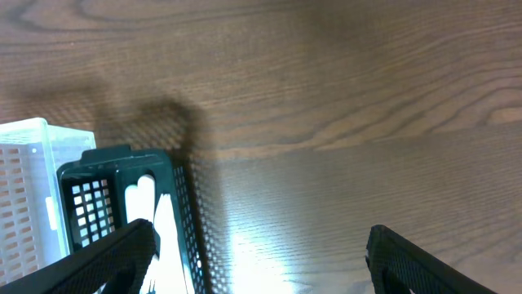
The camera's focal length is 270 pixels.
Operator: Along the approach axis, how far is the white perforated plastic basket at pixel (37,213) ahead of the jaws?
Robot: about 21.9 cm
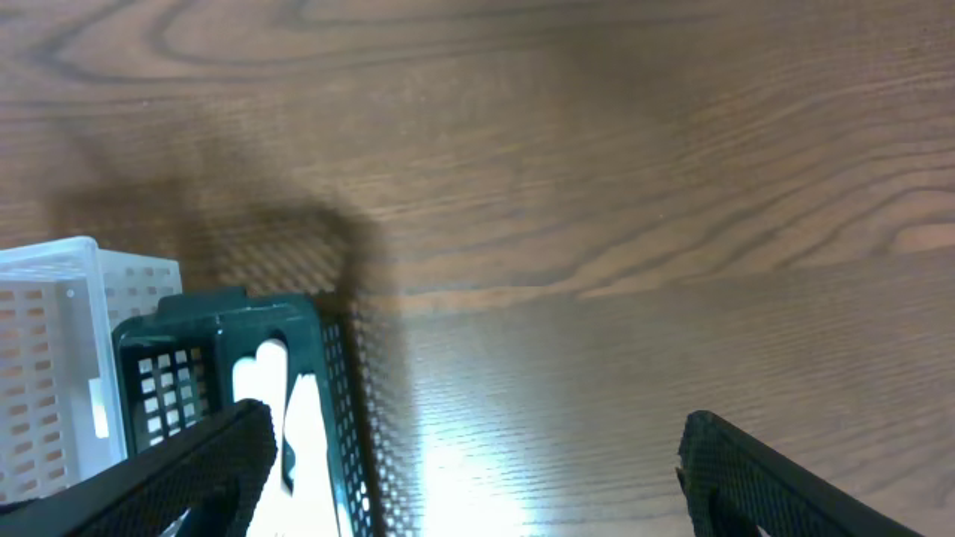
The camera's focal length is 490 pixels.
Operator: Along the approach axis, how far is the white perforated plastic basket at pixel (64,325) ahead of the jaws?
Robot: about 24.3 cm
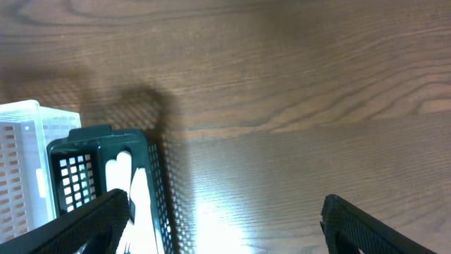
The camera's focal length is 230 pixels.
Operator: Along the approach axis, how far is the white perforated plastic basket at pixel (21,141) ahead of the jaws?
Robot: about 24.4 cm
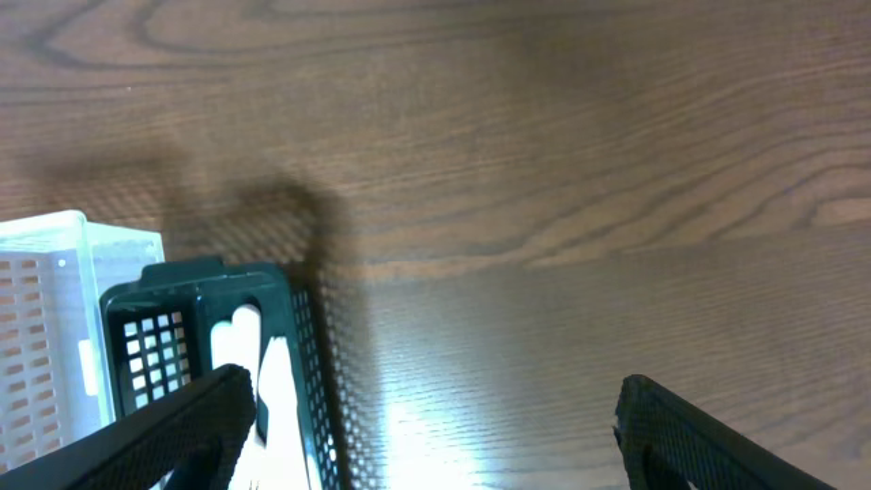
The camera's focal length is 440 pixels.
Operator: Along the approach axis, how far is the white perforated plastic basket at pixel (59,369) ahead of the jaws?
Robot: about 21.3 cm
